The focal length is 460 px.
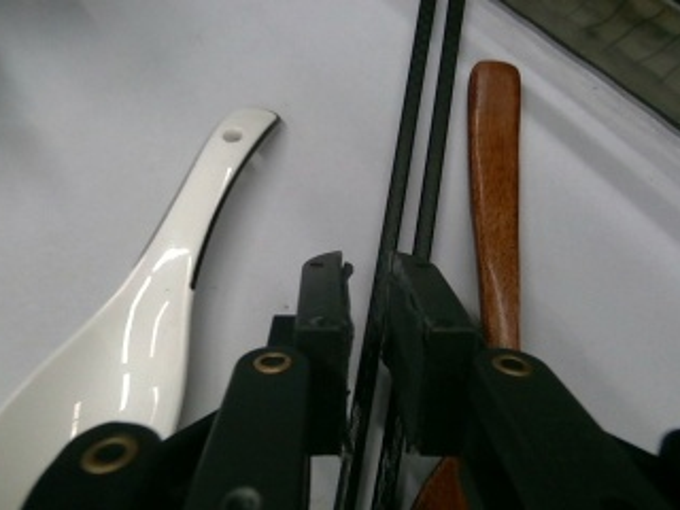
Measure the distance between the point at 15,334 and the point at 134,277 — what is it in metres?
0.043

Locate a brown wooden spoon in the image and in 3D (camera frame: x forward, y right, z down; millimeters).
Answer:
[496, 181], at (136, 45, -21)

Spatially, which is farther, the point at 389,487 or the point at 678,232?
the point at 678,232

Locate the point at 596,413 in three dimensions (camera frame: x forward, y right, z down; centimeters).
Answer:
(11.6, 6.3, 3.9)

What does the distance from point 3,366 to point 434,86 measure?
0.159m

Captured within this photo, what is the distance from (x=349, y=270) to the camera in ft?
0.404

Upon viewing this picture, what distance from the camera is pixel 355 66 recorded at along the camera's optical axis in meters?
0.166

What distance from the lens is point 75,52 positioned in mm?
176

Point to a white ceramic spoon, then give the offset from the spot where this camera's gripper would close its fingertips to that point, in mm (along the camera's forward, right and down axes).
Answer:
[156, 309], offset (5, -51, 8)

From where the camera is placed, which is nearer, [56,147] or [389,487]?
[389,487]

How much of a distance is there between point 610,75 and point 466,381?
13.4cm

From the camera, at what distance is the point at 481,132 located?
144mm

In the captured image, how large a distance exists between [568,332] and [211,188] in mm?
105

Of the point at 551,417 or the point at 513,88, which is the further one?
the point at 513,88

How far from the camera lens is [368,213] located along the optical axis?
5.54 inches

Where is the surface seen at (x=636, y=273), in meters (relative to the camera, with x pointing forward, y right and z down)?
(0.130, 0.081, 0.005)

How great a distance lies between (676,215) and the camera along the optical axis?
0.137 m

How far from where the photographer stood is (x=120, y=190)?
0.486 feet

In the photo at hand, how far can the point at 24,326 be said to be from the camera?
0.130 meters
